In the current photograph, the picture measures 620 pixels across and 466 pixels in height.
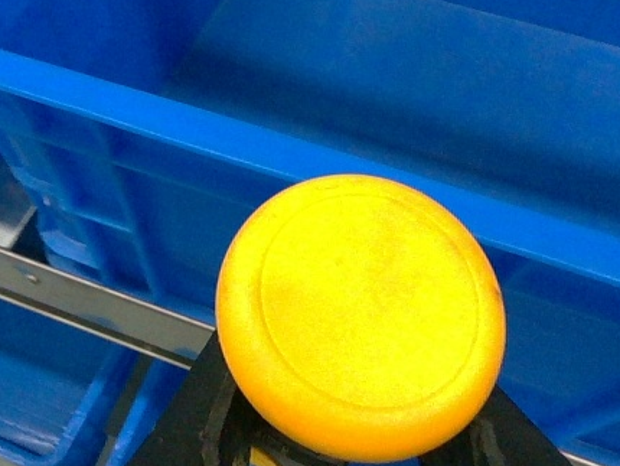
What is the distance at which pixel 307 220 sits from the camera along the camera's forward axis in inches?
3.03

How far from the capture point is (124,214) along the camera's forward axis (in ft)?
0.693

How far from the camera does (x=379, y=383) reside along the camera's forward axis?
0.068 m

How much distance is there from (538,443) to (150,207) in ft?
0.537

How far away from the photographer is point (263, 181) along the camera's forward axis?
0.168 metres

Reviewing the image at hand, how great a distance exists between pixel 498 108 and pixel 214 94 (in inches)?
7.72

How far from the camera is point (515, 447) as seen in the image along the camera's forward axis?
0.071 m

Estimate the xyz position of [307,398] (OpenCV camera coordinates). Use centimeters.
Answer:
(0.0, 1.9, 6.7)

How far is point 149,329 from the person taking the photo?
0.316 m

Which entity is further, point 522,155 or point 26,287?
point 522,155

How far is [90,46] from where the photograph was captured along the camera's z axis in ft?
0.889

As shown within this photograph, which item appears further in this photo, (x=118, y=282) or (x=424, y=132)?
(x=424, y=132)

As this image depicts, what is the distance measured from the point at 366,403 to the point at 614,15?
44.6 centimetres

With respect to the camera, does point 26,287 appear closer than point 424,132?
Yes

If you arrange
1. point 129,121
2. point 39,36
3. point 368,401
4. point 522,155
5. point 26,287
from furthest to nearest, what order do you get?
point 522,155
point 26,287
point 39,36
point 129,121
point 368,401

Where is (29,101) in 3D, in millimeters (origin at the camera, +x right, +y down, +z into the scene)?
(-86, -40, 171)

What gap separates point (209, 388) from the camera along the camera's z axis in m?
0.073

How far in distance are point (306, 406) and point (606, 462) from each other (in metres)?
0.260

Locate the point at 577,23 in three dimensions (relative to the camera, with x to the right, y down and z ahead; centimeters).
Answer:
(19.9, -15.6, 43.3)

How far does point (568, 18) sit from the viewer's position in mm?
430

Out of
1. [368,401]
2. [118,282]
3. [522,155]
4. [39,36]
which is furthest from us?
[522,155]
